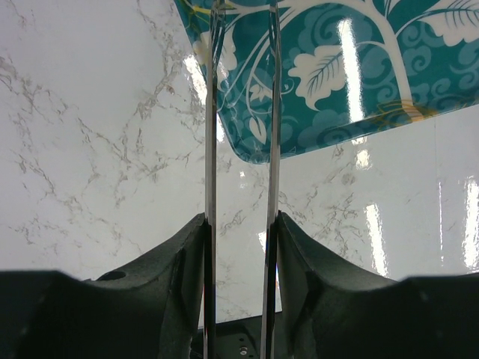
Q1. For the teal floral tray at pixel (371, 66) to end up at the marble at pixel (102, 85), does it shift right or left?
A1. left

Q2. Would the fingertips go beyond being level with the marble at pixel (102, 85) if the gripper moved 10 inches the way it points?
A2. Yes

